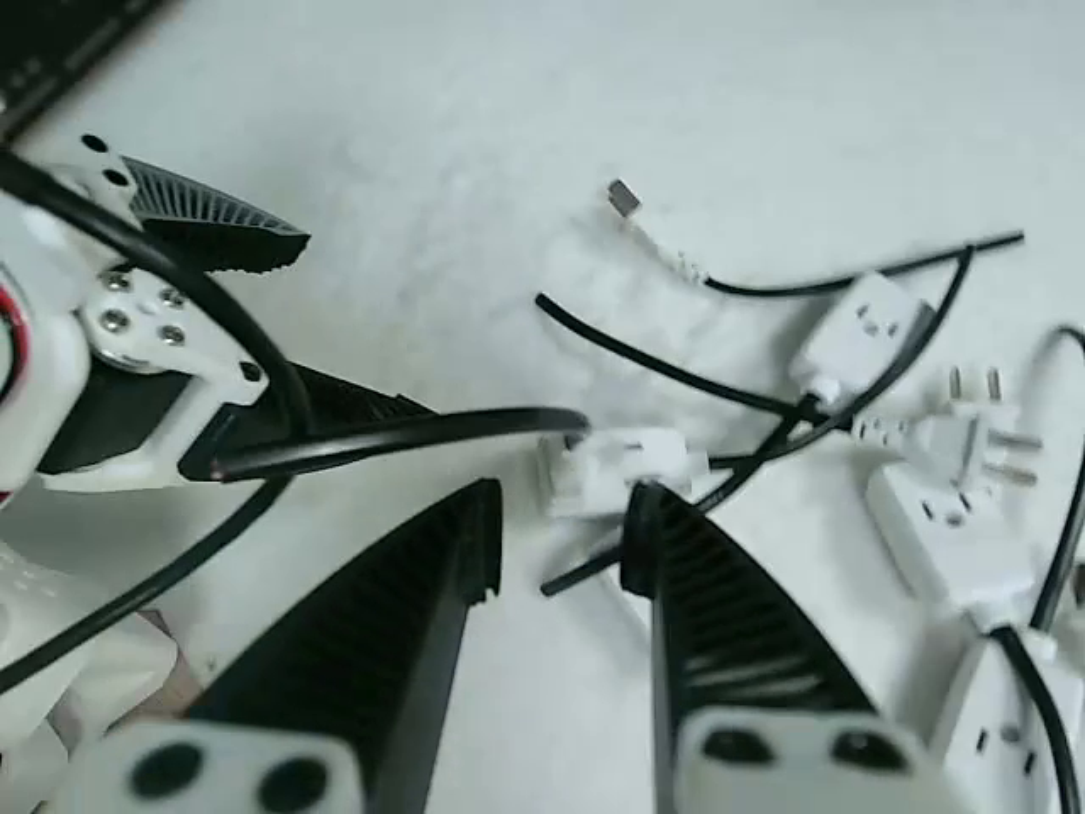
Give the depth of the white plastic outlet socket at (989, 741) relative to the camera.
0.208 m
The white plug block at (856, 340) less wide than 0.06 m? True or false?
True
